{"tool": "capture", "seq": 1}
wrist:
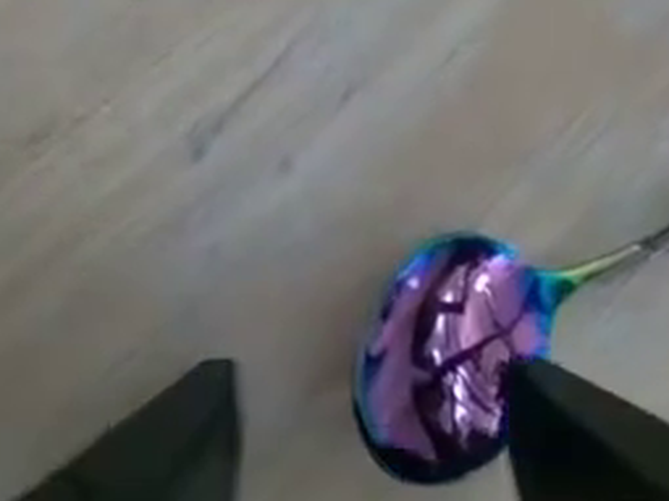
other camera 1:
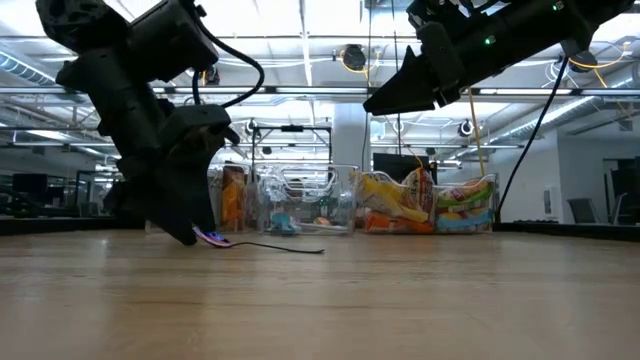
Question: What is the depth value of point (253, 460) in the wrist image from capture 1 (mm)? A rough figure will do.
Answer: 111

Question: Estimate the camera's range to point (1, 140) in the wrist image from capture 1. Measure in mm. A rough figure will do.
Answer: 98

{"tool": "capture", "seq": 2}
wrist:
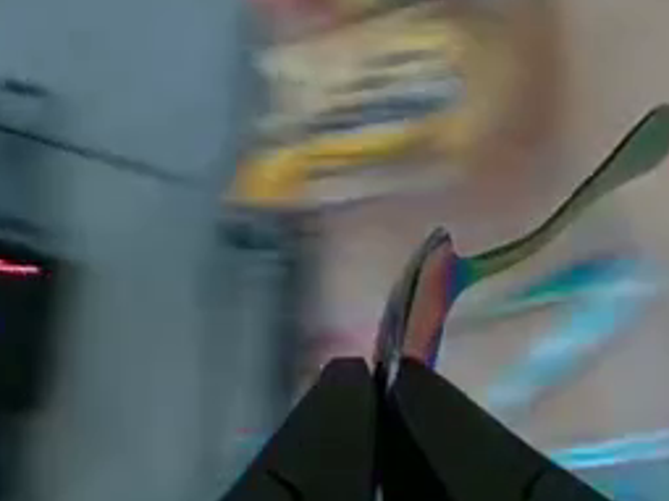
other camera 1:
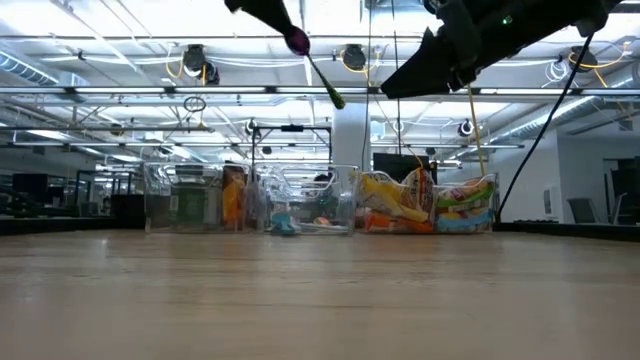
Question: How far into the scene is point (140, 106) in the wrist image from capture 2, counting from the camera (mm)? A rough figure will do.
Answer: 2446

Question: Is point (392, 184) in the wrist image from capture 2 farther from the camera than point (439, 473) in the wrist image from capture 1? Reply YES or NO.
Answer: YES

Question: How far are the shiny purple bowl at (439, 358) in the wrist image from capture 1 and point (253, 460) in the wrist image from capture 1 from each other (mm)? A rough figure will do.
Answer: 29

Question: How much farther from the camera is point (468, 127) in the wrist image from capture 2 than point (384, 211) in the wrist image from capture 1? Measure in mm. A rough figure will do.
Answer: 246

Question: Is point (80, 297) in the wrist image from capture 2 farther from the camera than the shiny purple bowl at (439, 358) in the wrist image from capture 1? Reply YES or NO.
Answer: YES

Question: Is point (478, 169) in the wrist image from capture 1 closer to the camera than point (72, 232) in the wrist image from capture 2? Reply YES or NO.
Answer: YES

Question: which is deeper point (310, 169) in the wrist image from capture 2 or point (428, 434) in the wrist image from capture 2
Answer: point (310, 169) in the wrist image from capture 2

